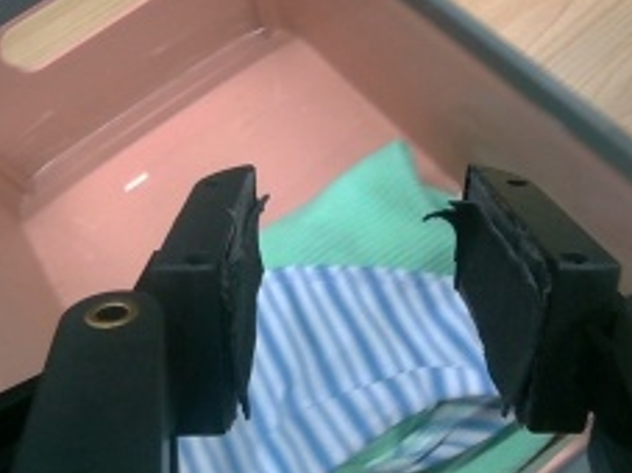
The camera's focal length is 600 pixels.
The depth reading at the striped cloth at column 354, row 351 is 21.4 centimetres.
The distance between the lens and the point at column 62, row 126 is 30.0 centimetres.
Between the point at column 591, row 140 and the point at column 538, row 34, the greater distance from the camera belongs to the point at column 538, row 34.
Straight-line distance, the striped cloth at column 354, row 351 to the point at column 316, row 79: 15.3 centimetres.
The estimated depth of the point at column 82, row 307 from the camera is 7.5 centimetres.
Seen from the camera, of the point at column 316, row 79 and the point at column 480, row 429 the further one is the point at column 316, row 79.
